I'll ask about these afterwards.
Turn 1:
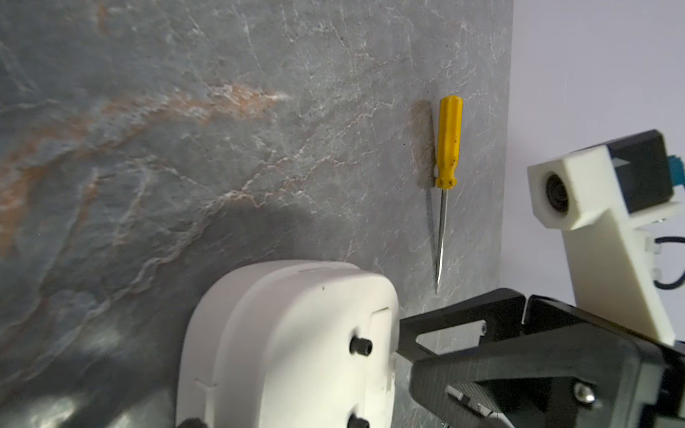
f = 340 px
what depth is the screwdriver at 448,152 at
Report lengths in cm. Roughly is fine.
28
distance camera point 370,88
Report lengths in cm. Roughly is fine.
20
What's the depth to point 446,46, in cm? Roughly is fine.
30
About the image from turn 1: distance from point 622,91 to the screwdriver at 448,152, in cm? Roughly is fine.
39
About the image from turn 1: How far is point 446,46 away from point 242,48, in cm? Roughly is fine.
23
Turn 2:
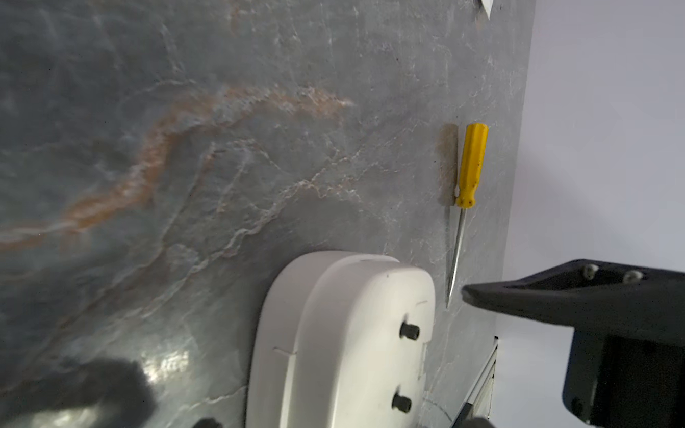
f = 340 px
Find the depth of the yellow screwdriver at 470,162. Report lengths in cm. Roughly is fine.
30
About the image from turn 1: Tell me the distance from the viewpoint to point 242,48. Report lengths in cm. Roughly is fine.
13
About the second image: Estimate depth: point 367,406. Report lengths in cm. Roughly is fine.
12
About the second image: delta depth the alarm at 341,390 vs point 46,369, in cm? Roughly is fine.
3
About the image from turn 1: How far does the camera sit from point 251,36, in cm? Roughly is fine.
13
